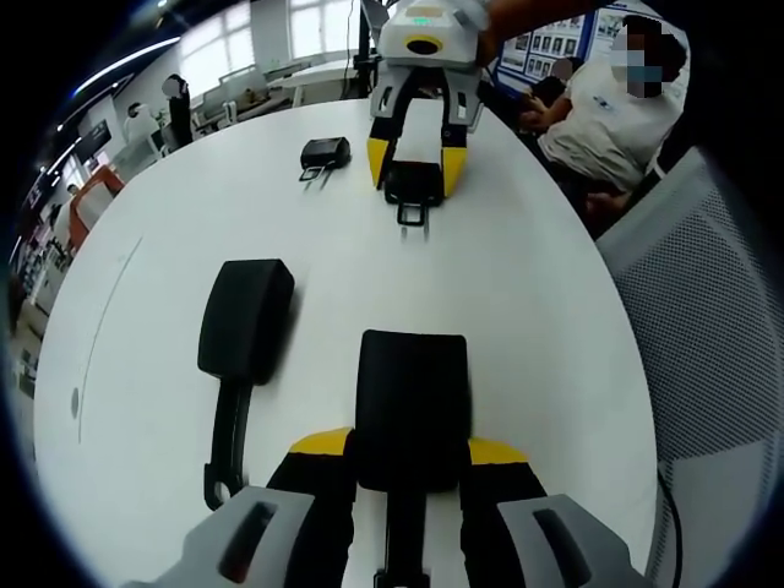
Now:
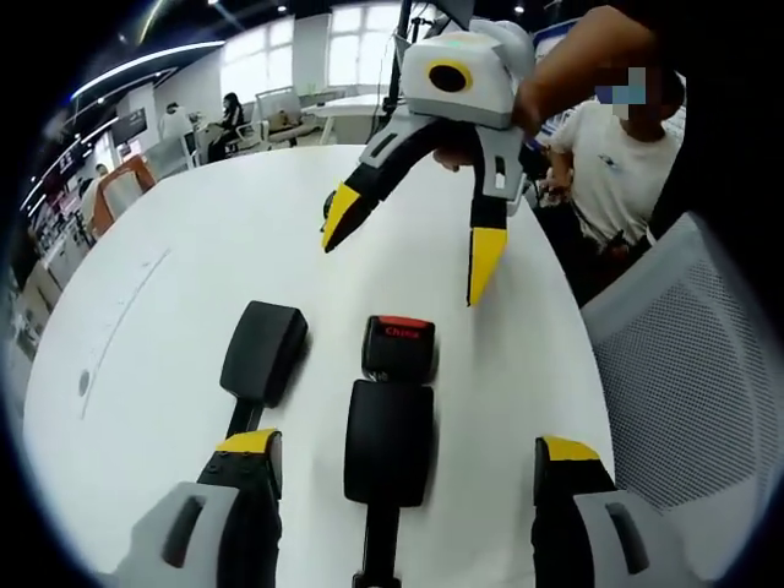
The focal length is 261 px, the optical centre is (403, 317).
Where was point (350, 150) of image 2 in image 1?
[325, 107]
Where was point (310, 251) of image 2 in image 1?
[292, 204]
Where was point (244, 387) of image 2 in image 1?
[226, 365]
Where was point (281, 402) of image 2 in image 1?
[272, 377]
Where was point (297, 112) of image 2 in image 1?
[263, 88]
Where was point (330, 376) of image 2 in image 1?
[327, 336]
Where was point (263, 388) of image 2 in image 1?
[247, 363]
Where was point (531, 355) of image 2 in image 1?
[555, 291]
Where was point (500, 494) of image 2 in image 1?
[546, 455]
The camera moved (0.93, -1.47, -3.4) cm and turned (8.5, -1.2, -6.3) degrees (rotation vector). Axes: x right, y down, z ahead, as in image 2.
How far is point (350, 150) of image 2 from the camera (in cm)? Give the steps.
Match in image 1: (325, 107)
Lens distortion: too large to triangulate
Depth by eye ~ 52.8 cm
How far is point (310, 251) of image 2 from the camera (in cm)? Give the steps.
Match in image 1: (292, 204)
Lens distortion: too large to triangulate
Depth by eye ~ 26.9 cm
